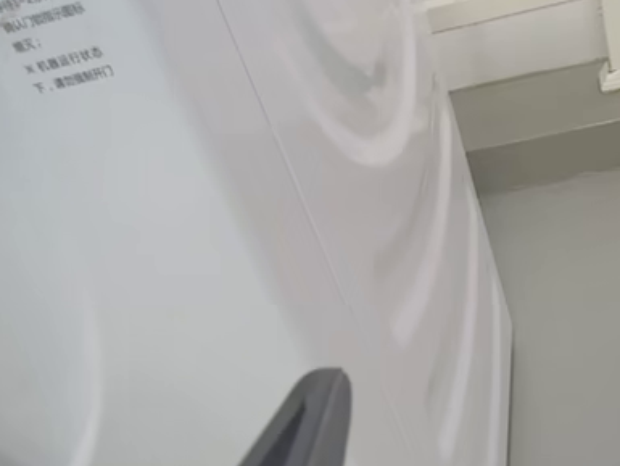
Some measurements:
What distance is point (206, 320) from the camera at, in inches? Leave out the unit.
13.1
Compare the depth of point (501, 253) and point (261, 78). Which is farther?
point (501, 253)
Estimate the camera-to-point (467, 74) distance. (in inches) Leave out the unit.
51.6
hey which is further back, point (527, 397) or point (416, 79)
point (527, 397)
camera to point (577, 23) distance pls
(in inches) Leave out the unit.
48.1
